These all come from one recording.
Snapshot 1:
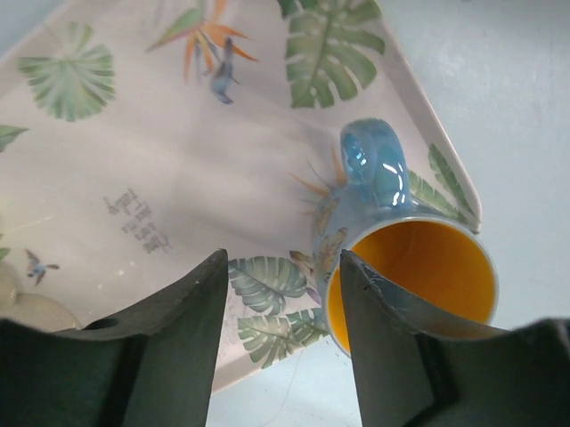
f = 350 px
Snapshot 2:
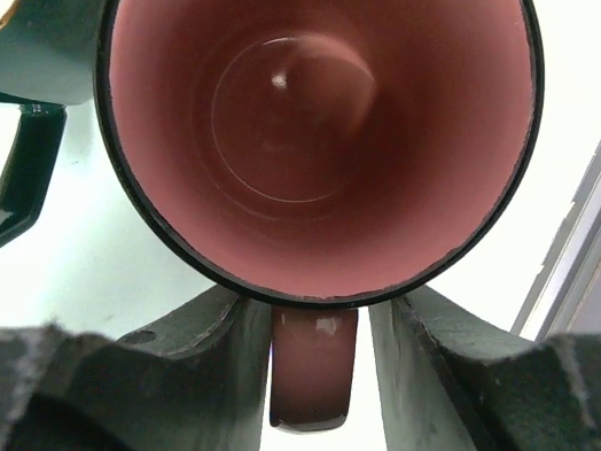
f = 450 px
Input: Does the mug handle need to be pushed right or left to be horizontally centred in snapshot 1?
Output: Left
